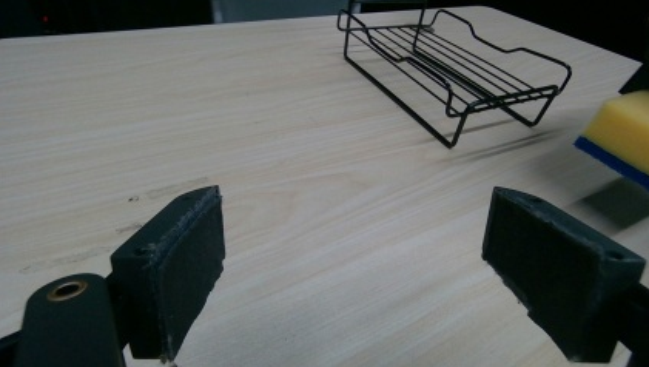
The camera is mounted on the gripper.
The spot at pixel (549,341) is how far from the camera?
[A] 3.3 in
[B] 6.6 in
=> B
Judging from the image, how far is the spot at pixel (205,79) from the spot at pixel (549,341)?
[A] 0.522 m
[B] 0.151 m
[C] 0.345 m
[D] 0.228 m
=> C
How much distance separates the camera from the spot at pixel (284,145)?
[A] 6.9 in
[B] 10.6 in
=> B
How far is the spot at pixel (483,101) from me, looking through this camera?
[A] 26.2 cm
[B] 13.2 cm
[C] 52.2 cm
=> A
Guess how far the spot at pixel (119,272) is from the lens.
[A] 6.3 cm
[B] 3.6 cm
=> A
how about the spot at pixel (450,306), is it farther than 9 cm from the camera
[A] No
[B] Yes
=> B
